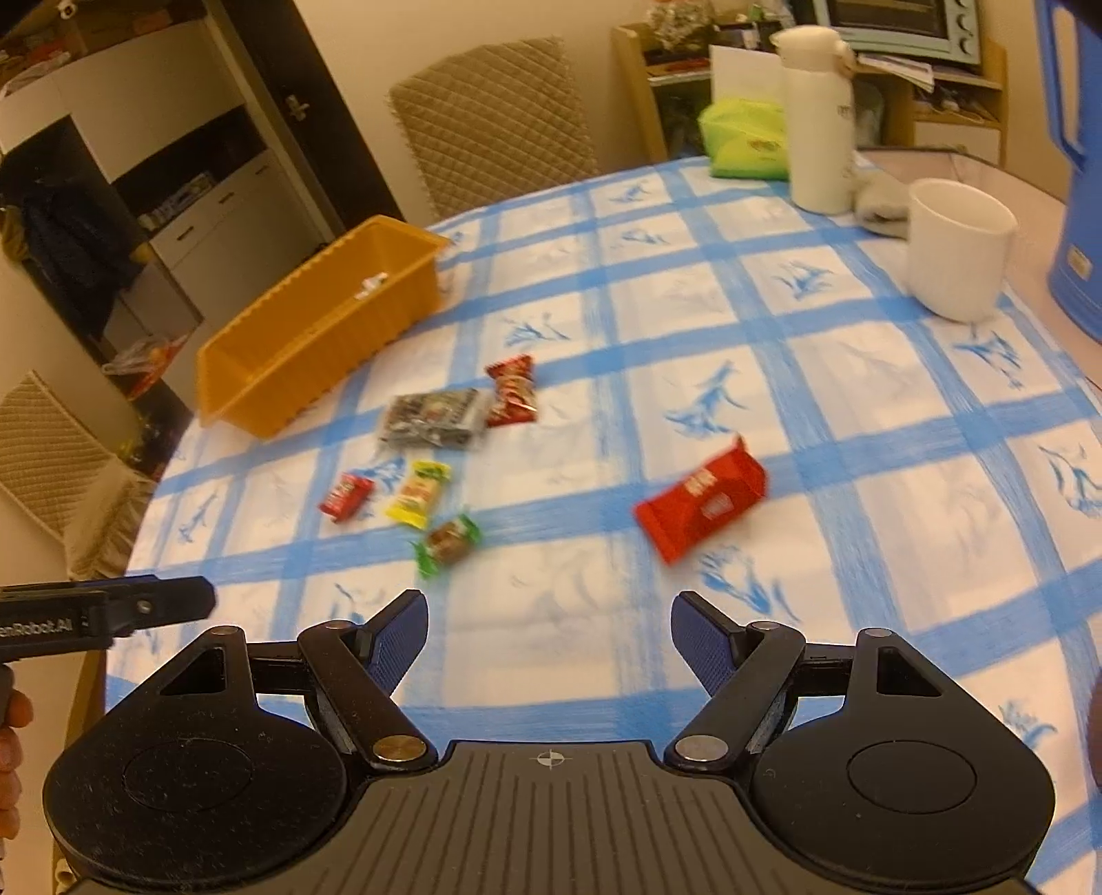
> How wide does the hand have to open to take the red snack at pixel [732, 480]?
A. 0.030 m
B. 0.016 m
A
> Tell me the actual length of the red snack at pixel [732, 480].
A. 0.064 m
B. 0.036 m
A
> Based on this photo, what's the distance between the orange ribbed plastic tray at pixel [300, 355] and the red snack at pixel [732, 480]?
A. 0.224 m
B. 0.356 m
B
